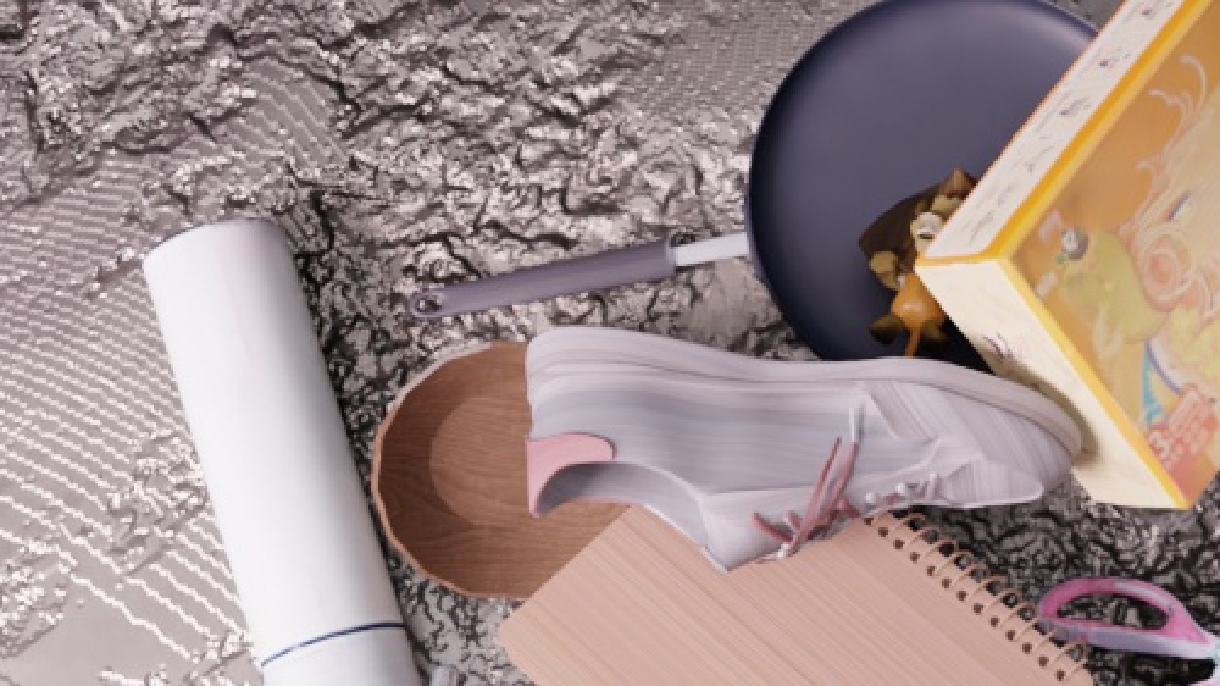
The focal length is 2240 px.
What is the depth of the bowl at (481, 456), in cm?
99.3
